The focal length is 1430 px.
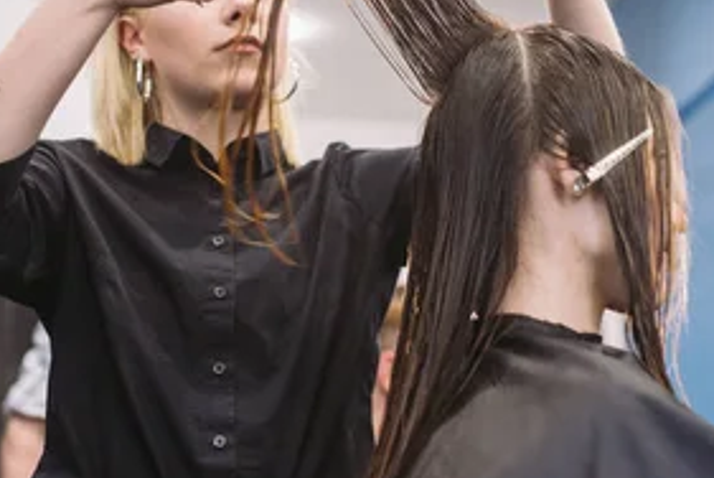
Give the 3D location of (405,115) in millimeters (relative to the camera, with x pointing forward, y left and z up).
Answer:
(6725, -228, 581)

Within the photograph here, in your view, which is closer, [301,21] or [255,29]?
[255,29]

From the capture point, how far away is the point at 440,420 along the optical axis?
48.4 inches

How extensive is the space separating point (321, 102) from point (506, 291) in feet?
17.7

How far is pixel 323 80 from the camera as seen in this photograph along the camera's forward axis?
623 cm

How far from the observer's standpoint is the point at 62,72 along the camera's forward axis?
1246 mm

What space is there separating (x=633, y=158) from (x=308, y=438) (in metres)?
0.41

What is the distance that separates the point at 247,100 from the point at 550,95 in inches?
14.9

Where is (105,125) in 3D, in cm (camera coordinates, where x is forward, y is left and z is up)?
(164, 29, 13)

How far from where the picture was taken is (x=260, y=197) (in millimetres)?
1495

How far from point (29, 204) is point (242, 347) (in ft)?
0.81

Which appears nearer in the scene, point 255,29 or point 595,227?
point 595,227

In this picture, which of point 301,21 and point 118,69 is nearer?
point 118,69

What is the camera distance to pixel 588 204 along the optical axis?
50.2 inches

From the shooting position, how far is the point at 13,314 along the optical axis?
555cm

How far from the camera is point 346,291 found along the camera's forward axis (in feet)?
4.77

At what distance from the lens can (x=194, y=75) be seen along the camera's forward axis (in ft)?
5.01

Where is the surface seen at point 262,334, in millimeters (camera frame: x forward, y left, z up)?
(1411, 91, -92)

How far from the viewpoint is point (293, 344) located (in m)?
1.41

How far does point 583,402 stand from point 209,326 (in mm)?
417

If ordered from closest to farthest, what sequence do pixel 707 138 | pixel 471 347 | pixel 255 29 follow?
pixel 471 347 → pixel 255 29 → pixel 707 138

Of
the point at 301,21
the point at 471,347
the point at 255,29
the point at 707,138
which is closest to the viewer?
the point at 471,347

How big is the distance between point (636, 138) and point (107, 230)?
0.53m
